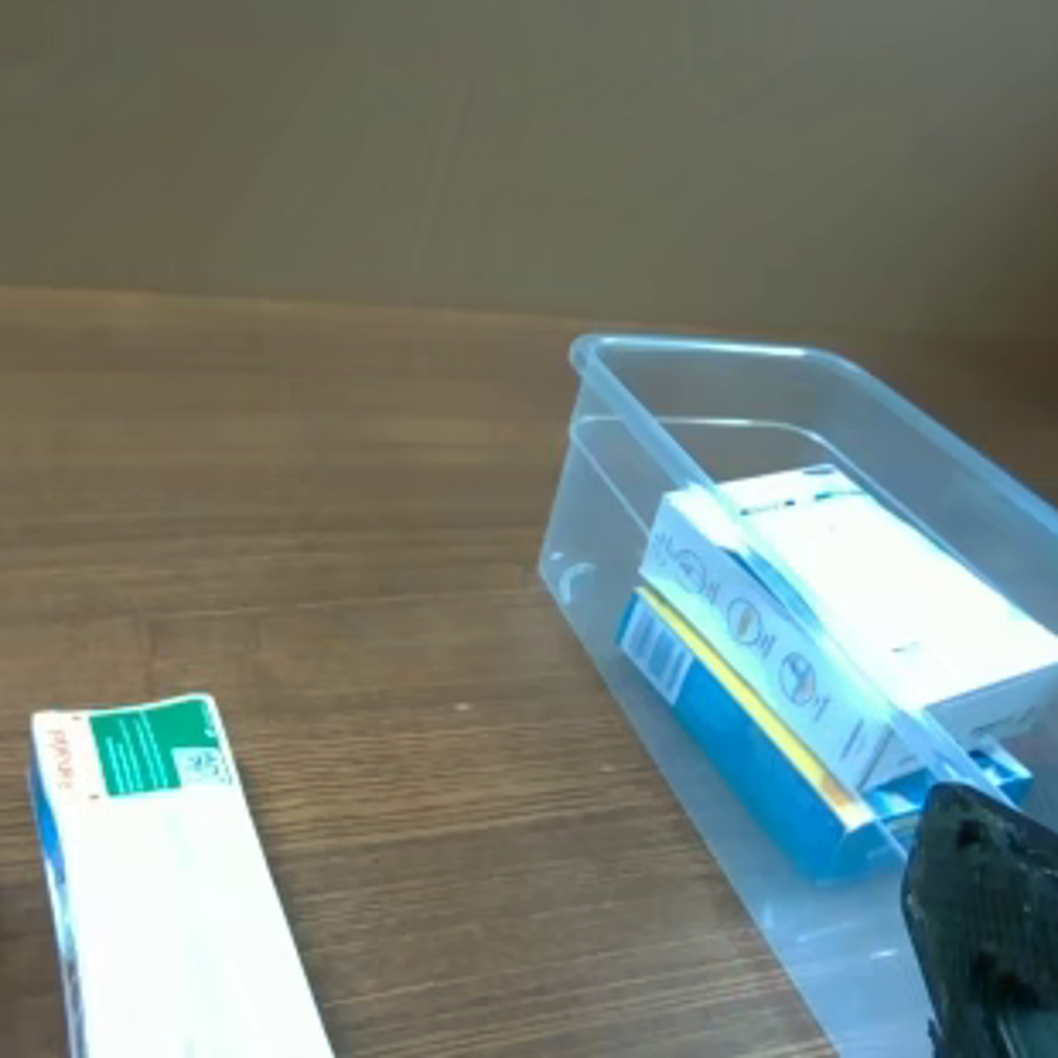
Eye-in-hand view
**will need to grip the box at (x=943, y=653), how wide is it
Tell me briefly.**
Best guess: 11.9cm.

